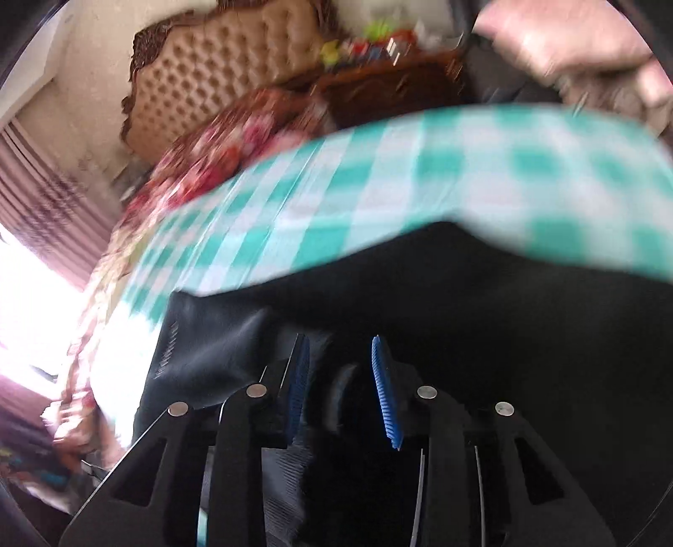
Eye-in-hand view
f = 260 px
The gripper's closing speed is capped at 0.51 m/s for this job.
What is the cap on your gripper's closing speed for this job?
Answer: My gripper's closing speed is capped at 0.51 m/s.
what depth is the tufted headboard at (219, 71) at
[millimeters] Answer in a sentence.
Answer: The z-distance from the camera to the tufted headboard at (219, 71) is 988 mm.
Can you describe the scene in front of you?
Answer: I'm looking at a bedroom with a bed, and a dark piece of fabric is spread out close to my two gripper fingers. Behind it are a patterned cover, an ornate headboard, a wooden cabinet with colourful clutter on top, and some pink cushion-like items. There are curtains and bright light on the left.
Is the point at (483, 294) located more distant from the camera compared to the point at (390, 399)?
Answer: yes
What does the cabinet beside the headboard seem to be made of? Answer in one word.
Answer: Wood
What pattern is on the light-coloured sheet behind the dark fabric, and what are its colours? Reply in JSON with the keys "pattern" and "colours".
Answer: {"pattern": "checked", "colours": ["teal green", "white"]}
